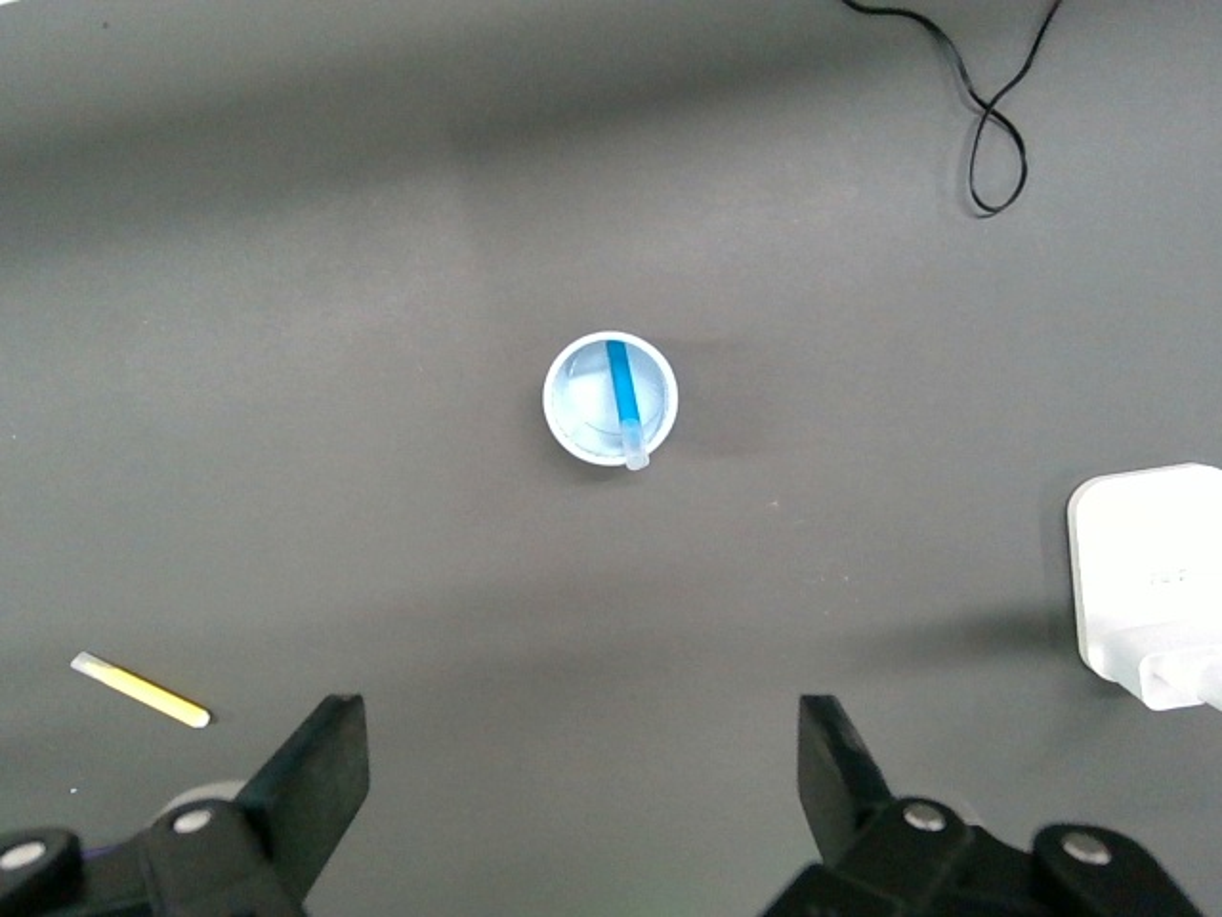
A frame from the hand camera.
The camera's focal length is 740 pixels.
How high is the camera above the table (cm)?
59.7 cm

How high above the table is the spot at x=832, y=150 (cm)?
0.0 cm

